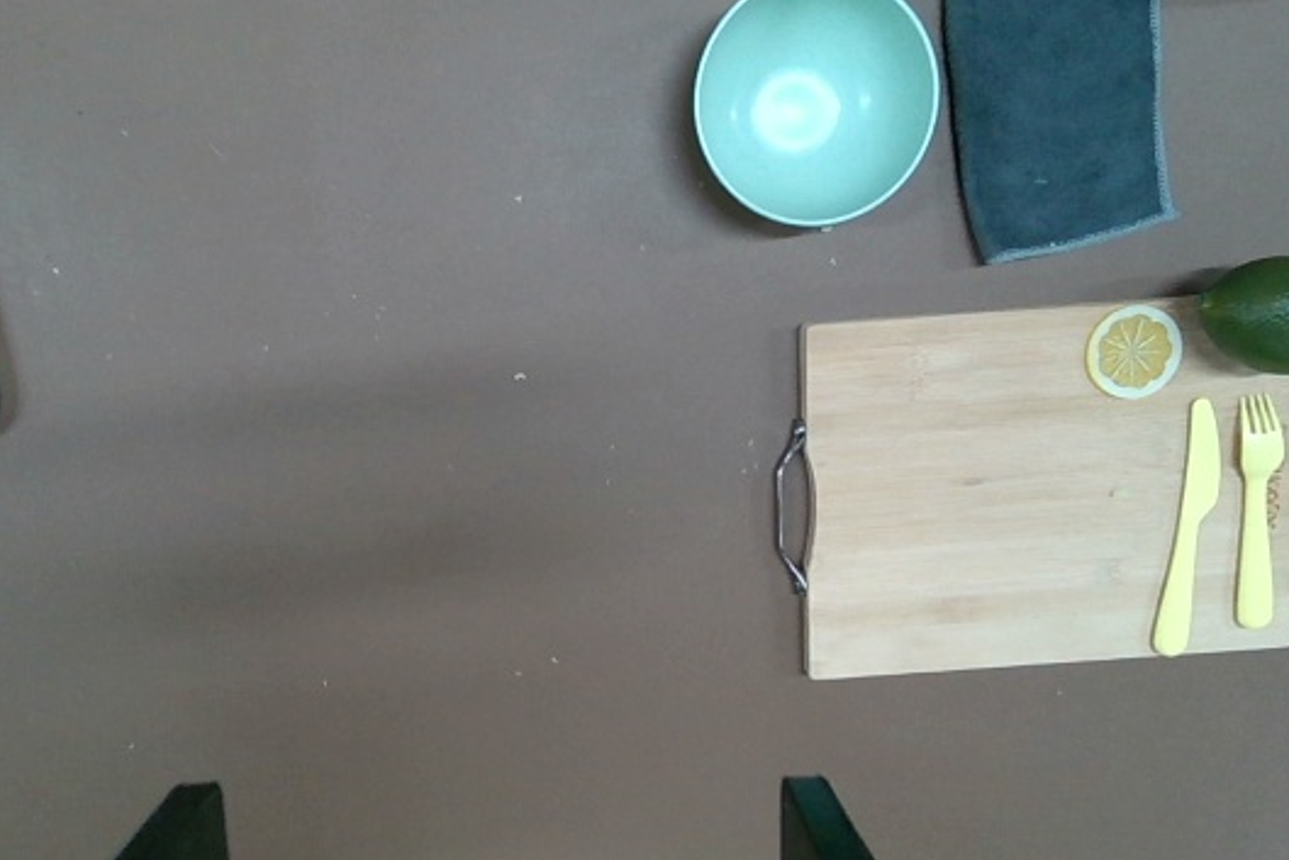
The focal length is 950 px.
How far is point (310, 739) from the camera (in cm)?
64.8
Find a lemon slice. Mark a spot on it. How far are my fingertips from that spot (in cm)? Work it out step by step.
Where the fingertips would meet: at (506, 795), depth ~ 16.4 cm
Lemon slice: at (1134, 344), depth ~ 58.0 cm
Forward = object depth - fingertip depth = 58.0 - 16.4 = 41.6 cm
Right of the fingertips ~ 36.2 cm
Down from the fingertips ~ -12.6 cm
Total distance = sqrt(forward**2 + right**2 + down**2) = sqrt(41.6**2 + 36.2**2 + (-12.6)**2) = 56.6 cm
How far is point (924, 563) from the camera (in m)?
0.614
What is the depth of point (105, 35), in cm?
54.7
